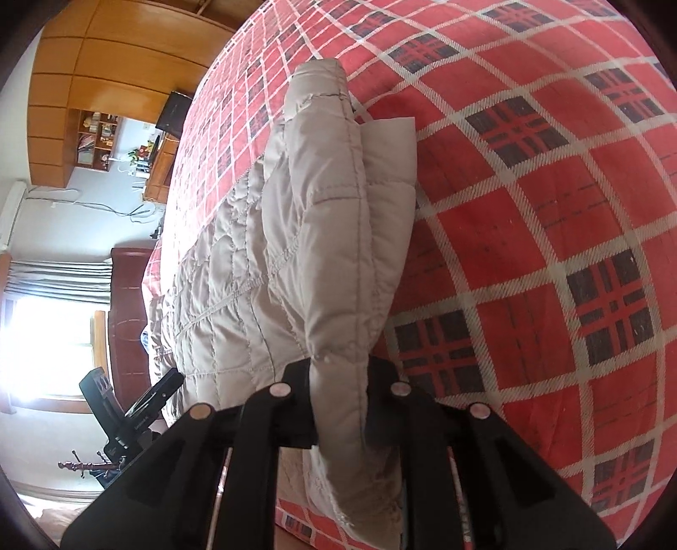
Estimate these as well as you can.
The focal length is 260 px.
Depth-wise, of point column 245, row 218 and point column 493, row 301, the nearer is point column 493, row 301.
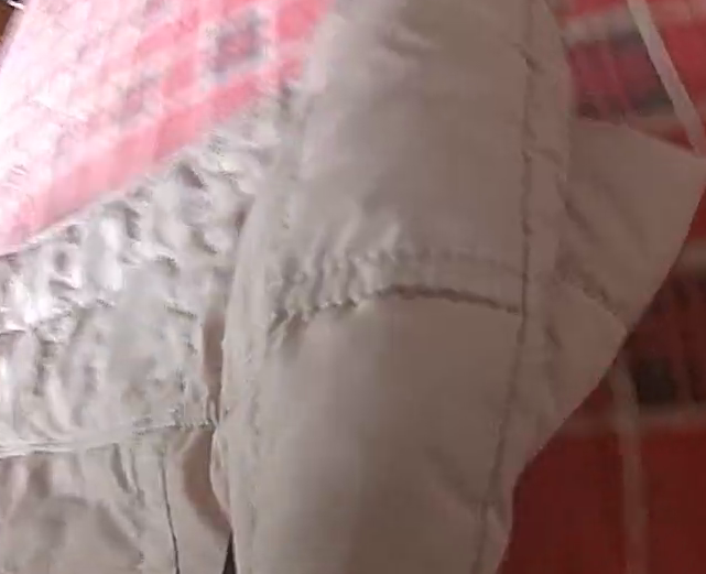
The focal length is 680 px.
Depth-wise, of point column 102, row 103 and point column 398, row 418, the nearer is point column 398, row 418.
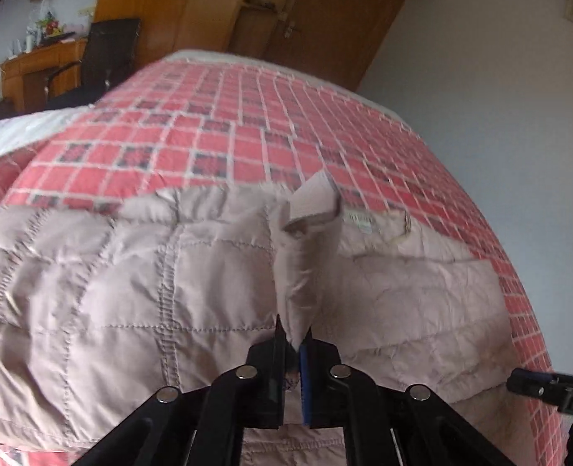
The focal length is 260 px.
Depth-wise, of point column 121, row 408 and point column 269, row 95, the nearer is point column 121, row 408.
